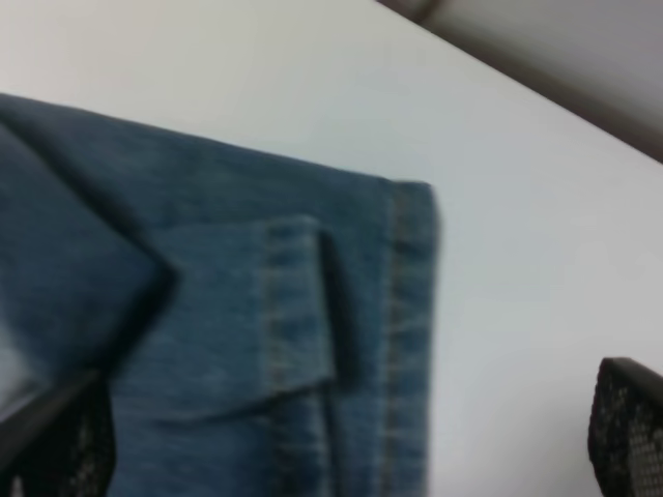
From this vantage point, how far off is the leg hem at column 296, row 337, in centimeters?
20.0 cm

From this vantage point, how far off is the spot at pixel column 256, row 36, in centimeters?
20.7 cm

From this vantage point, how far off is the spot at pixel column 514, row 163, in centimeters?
22.4 cm

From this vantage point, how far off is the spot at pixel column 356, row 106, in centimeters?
21.3 cm

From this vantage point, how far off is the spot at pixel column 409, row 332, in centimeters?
21.1 cm

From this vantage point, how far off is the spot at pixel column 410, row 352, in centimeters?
21.1 cm

